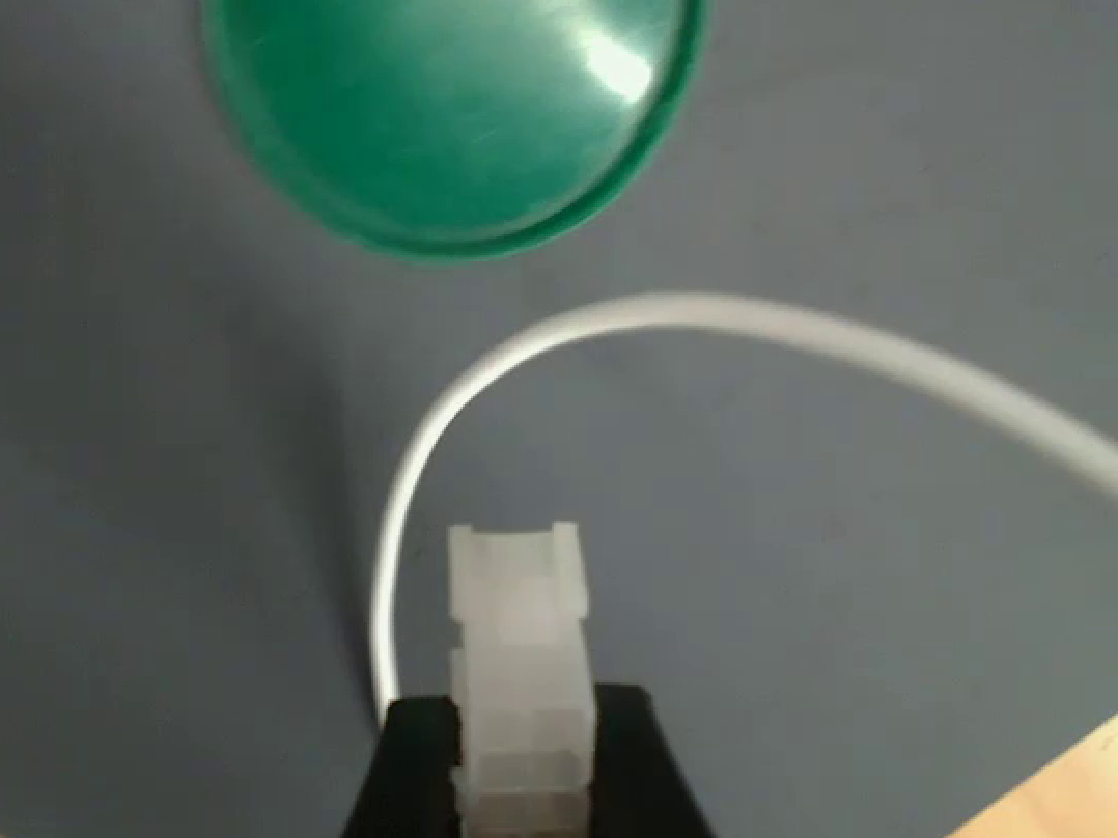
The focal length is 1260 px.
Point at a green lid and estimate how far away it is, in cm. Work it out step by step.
Position in the image: (451, 100)
Opposite edges: (225, 102), (675, 102)
Size in the image = 675 − 225 = 450 px
Physical size ≈ 8.1 cm
Depth = focal length × physical size ÷ size in the image = 1260 × 8.1 ÷ 450 = 22.7 cm
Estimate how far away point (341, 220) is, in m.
0.234
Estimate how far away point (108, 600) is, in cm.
26.2
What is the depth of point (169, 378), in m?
0.245
